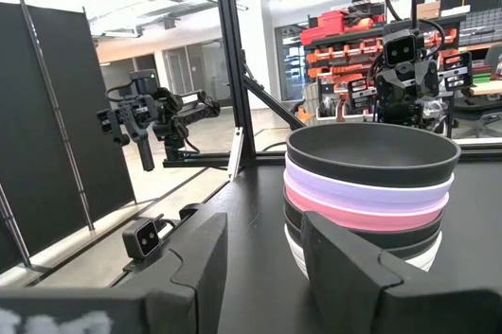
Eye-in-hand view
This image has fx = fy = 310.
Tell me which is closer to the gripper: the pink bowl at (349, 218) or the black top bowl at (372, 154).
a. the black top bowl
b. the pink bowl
b.
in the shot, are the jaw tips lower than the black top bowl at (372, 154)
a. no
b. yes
b.
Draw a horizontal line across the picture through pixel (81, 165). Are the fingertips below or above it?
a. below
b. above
a.
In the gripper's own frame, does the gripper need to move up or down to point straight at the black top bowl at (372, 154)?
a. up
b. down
b.
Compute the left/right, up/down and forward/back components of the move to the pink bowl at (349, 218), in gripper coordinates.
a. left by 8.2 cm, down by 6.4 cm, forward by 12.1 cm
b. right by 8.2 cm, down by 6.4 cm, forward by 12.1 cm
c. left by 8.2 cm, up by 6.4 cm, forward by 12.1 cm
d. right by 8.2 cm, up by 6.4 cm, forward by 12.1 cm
b.
